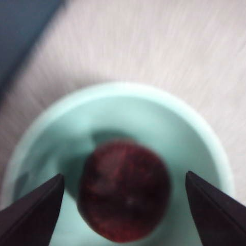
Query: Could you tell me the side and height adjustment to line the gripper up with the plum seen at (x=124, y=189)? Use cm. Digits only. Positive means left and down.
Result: 0.2, 0.4
